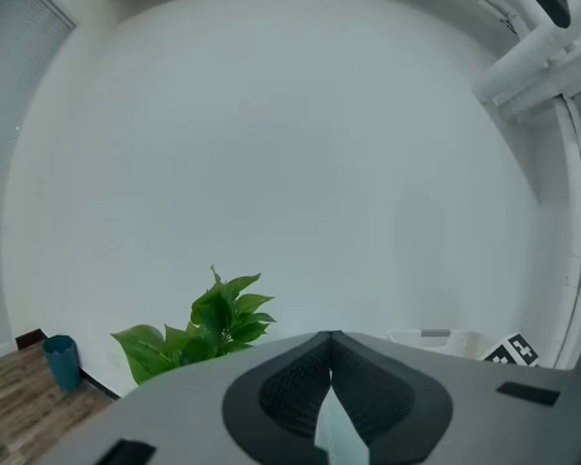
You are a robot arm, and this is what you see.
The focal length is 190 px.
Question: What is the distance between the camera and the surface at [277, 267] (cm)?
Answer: 60.0cm

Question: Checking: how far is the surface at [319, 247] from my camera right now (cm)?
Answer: 59.1cm

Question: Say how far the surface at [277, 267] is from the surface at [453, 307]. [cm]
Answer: 70.5cm

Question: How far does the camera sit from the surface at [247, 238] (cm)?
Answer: 61.1cm

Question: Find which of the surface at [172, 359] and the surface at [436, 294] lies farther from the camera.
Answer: the surface at [436, 294]

